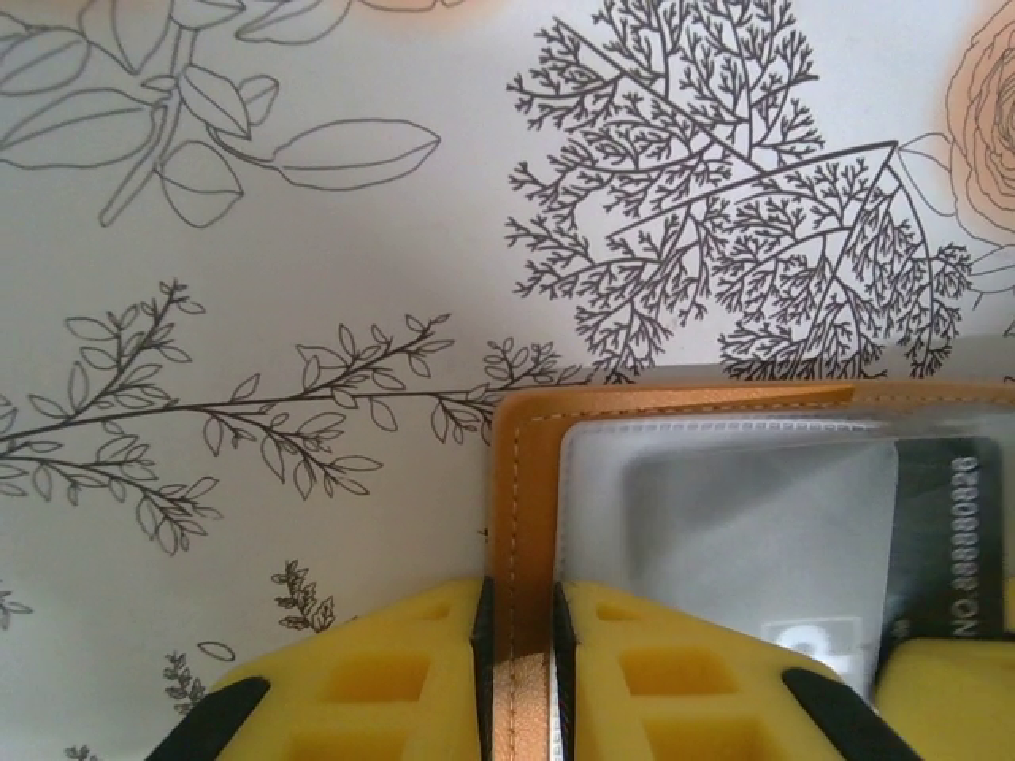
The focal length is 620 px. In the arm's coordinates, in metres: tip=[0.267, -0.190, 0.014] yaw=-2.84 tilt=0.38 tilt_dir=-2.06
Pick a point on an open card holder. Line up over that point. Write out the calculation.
Open card holder: pixel (532, 478)
Spot straight below the gripper: (524, 607)
Gap right in the picture ≈ 0.002 m
Gap up in the picture ≈ 0.021 m
Picture right, in the arm's axes = (cos(yaw), sin(yaw)) = (cos(-2.84), sin(-2.84)) = (-0.955, -0.297)
Picture up, in the arm's axes = (-sin(yaw), cos(yaw)) = (0.297, -0.955)
Move = gap right × picture right + gap up × picture up = 0.002 × (-0.955, -0.297) + 0.021 × (0.297, -0.955) = (0.004, -0.021) m
New position = tip + move = (0.267, -0.190) + (0.004, -0.021) = (0.271, -0.211) m
Distance to move = √(0.004² + (-0.021)²) = 0.021 m
Already lined up (within 0.02 m)? 0.021 ≥ 0.02, so no
